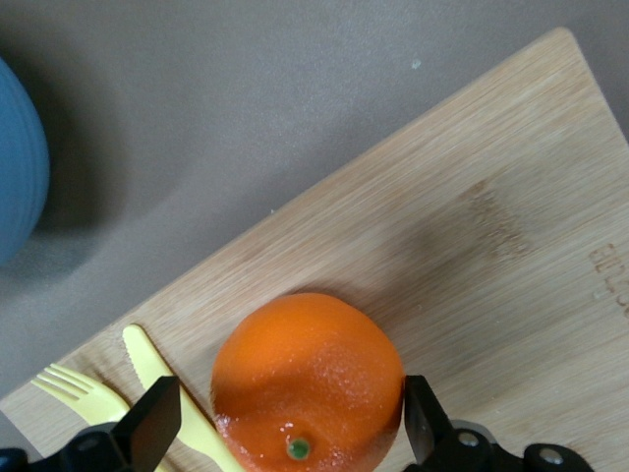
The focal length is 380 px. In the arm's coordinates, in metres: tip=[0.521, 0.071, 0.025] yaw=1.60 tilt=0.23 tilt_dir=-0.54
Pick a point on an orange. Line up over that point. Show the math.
Orange: pixel (309, 374)
Where the gripper would land: (293, 384)
Error right in the image ≈ 0.012 m
Error up in the image ≈ 0.026 m
Image right, in the arm's axes = (cos(yaw), sin(yaw)) = (cos(1.60), sin(1.60)) = (-0.029, 1.000)
Image up, in the arm's axes = (-sin(yaw), cos(yaw)) = (-1.000, -0.029)
Move = error right × image right + error up × image up = 0.012 × (-0.029, 1.000) + 0.026 × (-1.000, -0.029) = (-0.026, 0.011) m
Goal = tip + move = (0.521, 0.071) + (-0.026, 0.011) = (0.495, 0.082) m
Length of the move = √((-0.026)² + 0.011²) = 0.028 m
Already lined up (within 0.02 m)? 0.028 ≥ 0.02, so no
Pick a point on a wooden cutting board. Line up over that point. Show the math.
Wooden cutting board: pixel (475, 233)
Where the gripper would land: (293, 384)
Error right in the image ≈ 0.076 m
Error up in the image ≈ 0.062 m
Image right, in the arm's axes = (cos(yaw), sin(yaw)) = (cos(1.60), sin(1.60)) = (-0.029, 1.000)
Image up, in the arm's axes = (-sin(yaw), cos(yaw)) = (-1.000, -0.029)
Move = error right × image right + error up × image up = 0.076 × (-0.029, 1.000) + 0.062 × (-1.000, -0.029) = (-0.064, 0.074) m
Goal = tip + move = (0.521, 0.071) + (-0.064, 0.074) = (0.457, 0.145) m
Length of the move = √((-0.064)² + 0.074²) = 0.098 m
Already lined up (within 0.02 m)? 0.098 ≥ 0.02, so no
